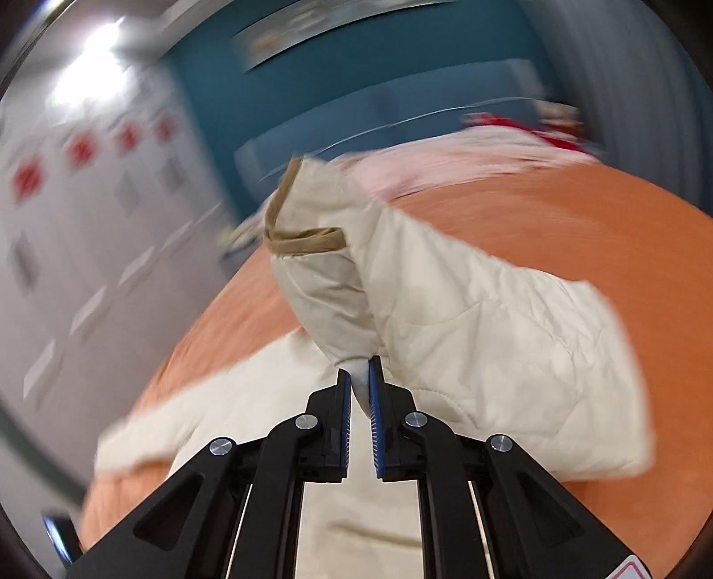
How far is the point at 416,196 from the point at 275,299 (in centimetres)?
68.3

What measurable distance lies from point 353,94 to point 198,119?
121.2cm

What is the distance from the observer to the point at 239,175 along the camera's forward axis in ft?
5.583

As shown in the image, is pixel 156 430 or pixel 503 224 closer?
pixel 156 430

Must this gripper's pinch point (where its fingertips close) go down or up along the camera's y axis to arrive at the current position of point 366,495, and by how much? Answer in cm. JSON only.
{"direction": "down", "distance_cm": 14.8}

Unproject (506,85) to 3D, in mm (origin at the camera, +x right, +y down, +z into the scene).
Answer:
(853, -1247, 1055)

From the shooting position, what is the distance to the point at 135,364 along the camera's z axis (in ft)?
3.247

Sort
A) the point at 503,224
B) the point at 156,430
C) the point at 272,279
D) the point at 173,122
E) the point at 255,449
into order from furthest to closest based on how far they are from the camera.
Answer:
the point at 173,122, the point at 272,279, the point at 503,224, the point at 156,430, the point at 255,449

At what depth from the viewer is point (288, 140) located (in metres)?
1.450

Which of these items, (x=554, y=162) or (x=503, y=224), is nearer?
(x=503, y=224)

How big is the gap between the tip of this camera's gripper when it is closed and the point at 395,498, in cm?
16.2

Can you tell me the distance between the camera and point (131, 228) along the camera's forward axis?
3.497ft

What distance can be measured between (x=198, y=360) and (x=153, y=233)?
1.132 metres

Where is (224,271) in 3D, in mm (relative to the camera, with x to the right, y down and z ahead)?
(-948, -211, 1776)

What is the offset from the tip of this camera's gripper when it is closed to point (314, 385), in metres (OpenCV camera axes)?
(-0.064, 0.082, 0.243)

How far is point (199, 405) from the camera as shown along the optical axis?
0.399 m

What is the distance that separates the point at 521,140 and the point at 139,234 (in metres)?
1.975

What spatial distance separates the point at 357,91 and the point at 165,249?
4.773 ft

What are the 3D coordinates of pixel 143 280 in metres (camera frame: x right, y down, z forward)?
(-1.138, -0.106, 1.123)

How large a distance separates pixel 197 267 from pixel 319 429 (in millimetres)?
1794

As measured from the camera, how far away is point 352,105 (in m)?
1.321

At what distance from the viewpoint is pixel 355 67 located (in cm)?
122.3

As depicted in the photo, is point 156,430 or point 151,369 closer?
point 156,430

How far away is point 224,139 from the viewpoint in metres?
1.562

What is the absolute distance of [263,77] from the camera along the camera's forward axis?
1310 millimetres

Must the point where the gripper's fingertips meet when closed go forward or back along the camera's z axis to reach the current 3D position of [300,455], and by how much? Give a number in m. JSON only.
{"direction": "back", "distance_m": 0.061}

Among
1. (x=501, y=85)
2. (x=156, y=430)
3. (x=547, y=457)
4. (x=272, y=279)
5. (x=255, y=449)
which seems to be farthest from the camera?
(x=501, y=85)
